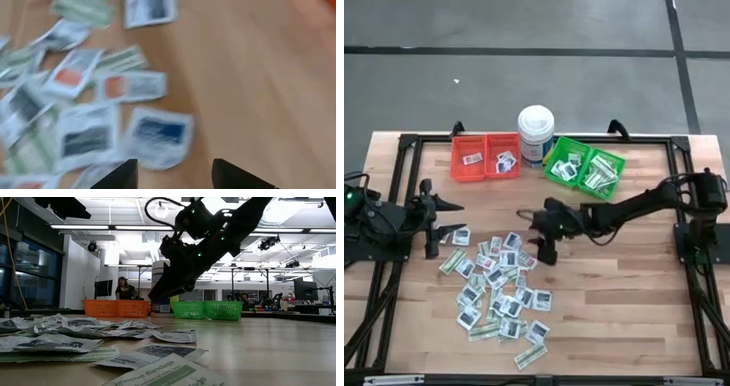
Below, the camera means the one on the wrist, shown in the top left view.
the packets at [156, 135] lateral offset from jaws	10 mm to the left
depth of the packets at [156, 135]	177 mm
